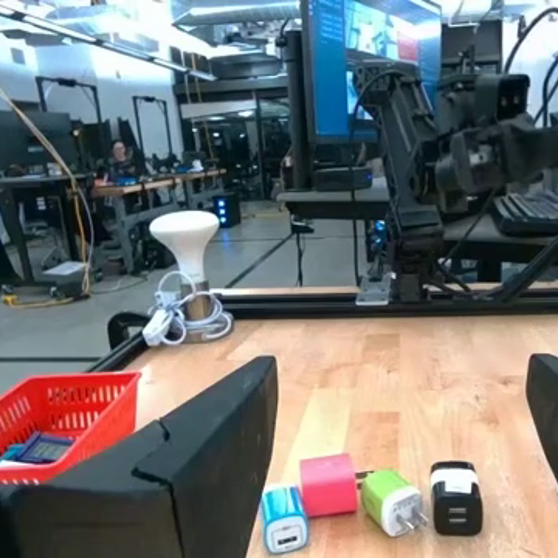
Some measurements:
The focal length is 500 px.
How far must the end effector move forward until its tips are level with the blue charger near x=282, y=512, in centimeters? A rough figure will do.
About 17 cm along the axis.
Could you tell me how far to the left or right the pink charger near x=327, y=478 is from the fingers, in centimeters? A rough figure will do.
I'd say 3 cm left.
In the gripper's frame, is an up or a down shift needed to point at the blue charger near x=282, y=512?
You'd move down.
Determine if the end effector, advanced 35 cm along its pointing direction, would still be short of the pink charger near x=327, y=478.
No.
